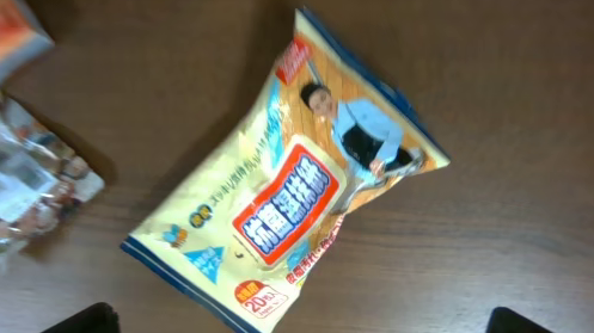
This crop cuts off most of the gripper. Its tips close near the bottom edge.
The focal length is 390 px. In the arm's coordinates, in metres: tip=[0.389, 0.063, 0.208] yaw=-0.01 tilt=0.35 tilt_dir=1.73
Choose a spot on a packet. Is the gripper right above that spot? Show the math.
Packet: pixel (329, 142)
Where the gripper would land: (316, 215)
Offset right in the picture ≈ 0.008 m
Offset up in the picture ≈ 0.048 m
Picture right, in the arm's axes = (cos(yaw), sin(yaw)) = (cos(-0.01), sin(-0.01)) = (1.000, -0.010)
Picture up, in the arm's axes = (-sin(yaw), cos(yaw)) = (0.010, 1.000)
Move = offset right * picture right + offset up * picture up = 0.008 * (1.000, -0.010) + 0.048 * (0.010, 1.000) = (0.008, 0.048) m
Target = tip + move = (0.389, 0.063) + (0.008, 0.048) = (0.397, 0.111) m
Distance to move = sqrt(0.008^2 + 0.048^2) = 0.049 m
Lined up (within 0.02 m)? 0.049 >= 0.02, so no
